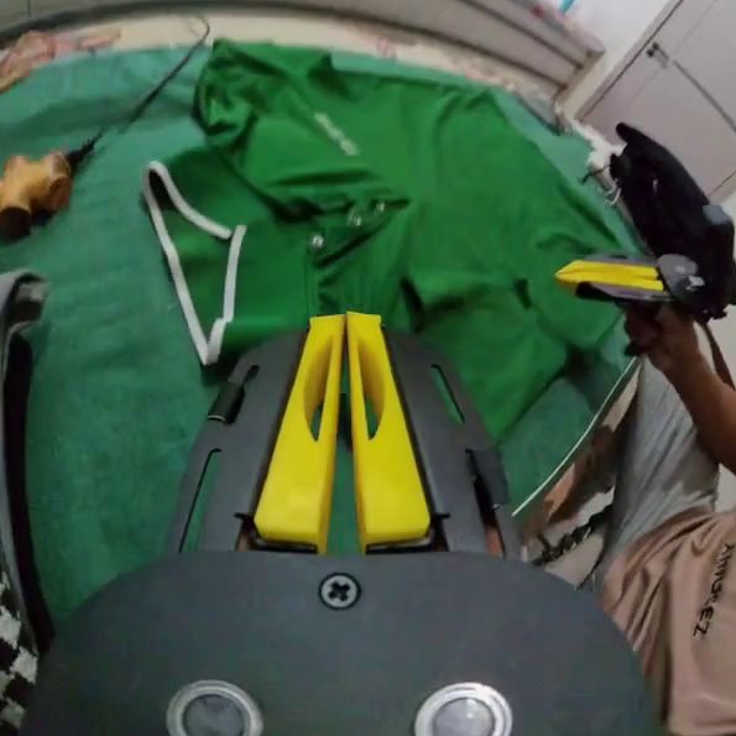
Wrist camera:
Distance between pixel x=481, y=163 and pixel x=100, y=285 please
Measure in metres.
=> 0.577 m
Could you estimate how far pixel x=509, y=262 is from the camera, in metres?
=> 0.430 m
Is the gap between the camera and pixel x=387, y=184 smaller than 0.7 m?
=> yes
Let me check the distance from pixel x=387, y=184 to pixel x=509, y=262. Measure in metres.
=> 0.191 m
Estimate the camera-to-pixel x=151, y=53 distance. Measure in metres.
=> 0.318 m
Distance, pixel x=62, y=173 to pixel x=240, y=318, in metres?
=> 0.241 m
